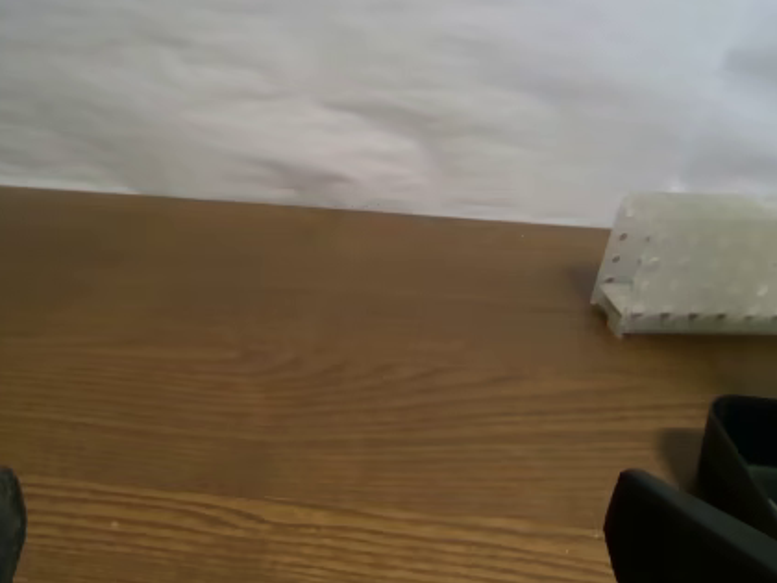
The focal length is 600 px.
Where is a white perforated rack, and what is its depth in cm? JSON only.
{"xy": [724, 263], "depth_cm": 42.2}
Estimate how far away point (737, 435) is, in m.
0.33
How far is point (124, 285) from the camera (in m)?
0.49
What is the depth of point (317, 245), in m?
0.56
